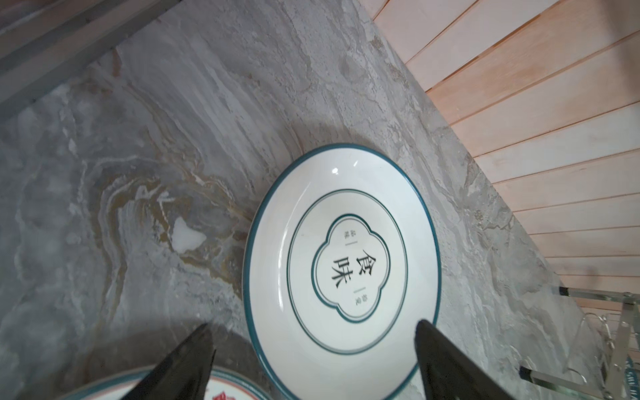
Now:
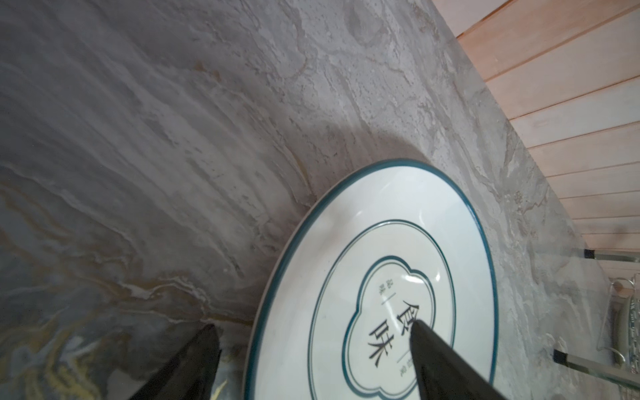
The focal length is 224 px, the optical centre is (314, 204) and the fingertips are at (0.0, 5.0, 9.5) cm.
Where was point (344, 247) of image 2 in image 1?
[321, 195]
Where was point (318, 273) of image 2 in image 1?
[299, 205]
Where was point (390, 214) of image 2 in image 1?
[357, 186]
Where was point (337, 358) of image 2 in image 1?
[308, 268]
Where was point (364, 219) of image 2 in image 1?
[337, 182]
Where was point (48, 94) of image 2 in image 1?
[179, 76]
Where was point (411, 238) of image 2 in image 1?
[374, 209]
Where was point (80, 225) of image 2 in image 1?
[179, 138]
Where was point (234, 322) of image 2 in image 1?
[245, 218]
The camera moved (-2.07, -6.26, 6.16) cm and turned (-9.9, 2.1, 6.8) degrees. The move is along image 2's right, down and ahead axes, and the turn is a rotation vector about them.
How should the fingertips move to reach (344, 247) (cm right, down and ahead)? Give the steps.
Match in image 1: (321, 195)
Lens distortion: small
Corrected for the turn = (321, 195) rotated by (9.9, -2.1, -6.8) degrees = (309, 155)
Parallax in y = 155 - 247 = -92 px
Pixels from centre = 155 - 204 = -49 px
Depth = (focal length · move down - pixels from centre · move ahead) / parallax = (224 · (-6.26) - (-49) · 6.16) / (-92) = (-1402.24 - (-301.84)) / (-92) = -1100.4 / (-92) = 12.0 cm
Right of the camera ≈ 1.6 cm
Down from the camera ≈ 2.1 cm
Offset = (right, down, depth) - fingertips = (1.6, 2.1, 12.0) - (0.0, 5.0, 9.5) = (1.6, -2.9, 2.5) cm
Would the fingertips close on that exact spot? no
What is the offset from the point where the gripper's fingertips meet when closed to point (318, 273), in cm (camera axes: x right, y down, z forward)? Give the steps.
Match in image 1: (299, 205)
Lens distortion: small
Corrected for the turn = (299, 205) rotated by (9.9, -2.1, -6.8) degrees = (288, 168)
Parallax in y = 168 - 273 = -105 px
Pixels from centre = 168 - 204 = -36 px
Depth = (focal length · move down - pixels from centre · move ahead) / parallax = (224 · (-6.26) - (-36) · 6.16) / (-105) = (-1402.24 - (-221.76)) / (-105) = -1180.48 / (-105) = 11.2 cm
Right of the camera ≈ 0.2 cm
Down from the camera ≈ 3.2 cm
Offset = (right, down, depth) - fingertips = (0.2, 3.2, 11.2) - (0.0, 5.0, 9.5) = (0.2, -1.8, 1.7) cm
Would the fingertips close on that exact spot? no
